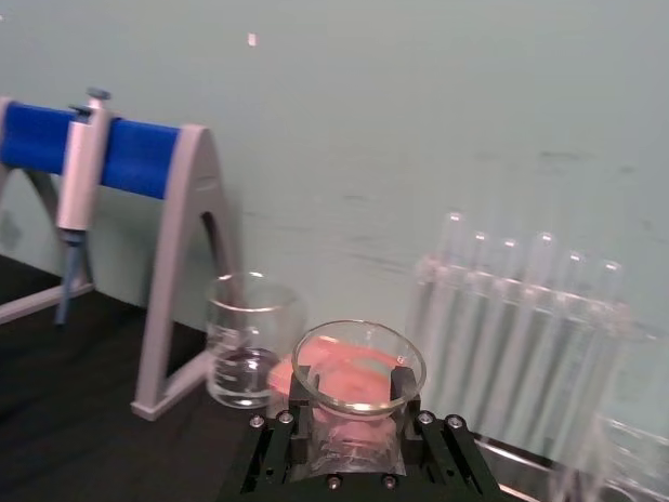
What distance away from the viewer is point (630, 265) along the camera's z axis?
34.5 centimetres

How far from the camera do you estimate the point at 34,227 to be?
2.243 feet

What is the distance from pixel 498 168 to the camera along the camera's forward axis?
14.44 inches

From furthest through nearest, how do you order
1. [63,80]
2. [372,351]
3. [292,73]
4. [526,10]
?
[63,80] > [292,73] > [526,10] > [372,351]

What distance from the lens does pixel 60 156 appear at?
0.45 metres

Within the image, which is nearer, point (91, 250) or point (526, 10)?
point (526, 10)

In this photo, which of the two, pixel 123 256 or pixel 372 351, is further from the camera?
pixel 123 256

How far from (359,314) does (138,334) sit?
0.962 feet

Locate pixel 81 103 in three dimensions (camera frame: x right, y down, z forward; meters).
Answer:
(-0.336, -0.197, 0.560)

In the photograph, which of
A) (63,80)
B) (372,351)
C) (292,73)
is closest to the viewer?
(372,351)

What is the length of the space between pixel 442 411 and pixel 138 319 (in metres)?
0.41

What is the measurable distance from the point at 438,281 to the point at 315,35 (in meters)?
0.26

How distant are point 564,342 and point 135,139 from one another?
441 mm

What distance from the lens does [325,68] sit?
40.9 centimetres

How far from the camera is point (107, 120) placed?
41.0cm

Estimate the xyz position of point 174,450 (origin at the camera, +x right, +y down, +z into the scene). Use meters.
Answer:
(-0.142, 0.178, 0.377)

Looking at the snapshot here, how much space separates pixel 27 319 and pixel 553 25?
2.166ft

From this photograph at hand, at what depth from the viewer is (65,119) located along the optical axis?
44.5 centimetres

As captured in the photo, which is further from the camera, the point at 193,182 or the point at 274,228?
the point at 274,228

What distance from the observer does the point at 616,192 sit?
0.34 metres

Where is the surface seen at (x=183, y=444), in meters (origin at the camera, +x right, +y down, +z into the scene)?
(-0.137, 0.176, 0.385)

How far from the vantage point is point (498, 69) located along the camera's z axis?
1.139 feet

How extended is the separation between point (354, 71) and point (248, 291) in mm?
253
